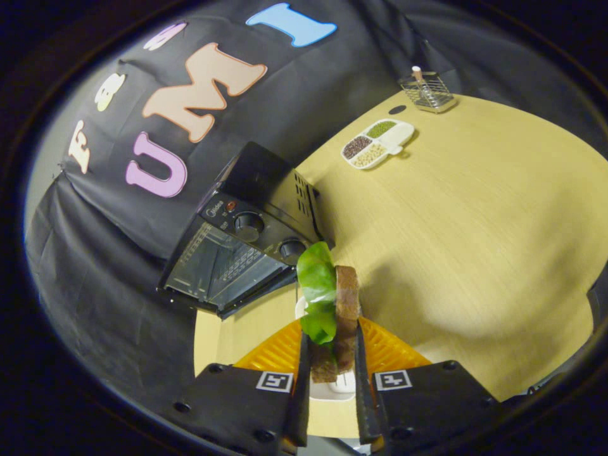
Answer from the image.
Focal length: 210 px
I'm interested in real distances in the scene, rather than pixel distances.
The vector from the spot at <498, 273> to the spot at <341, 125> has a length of 64.8 centimetres.
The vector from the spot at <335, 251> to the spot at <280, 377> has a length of 25.8 centimetres.
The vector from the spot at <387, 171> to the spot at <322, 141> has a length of 38.9 centimetres.
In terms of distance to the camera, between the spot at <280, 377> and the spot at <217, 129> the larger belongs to the spot at <217, 129>.
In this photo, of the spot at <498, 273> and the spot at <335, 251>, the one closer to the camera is the spot at <498, 273>.
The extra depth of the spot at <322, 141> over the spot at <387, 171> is 30.9 centimetres.
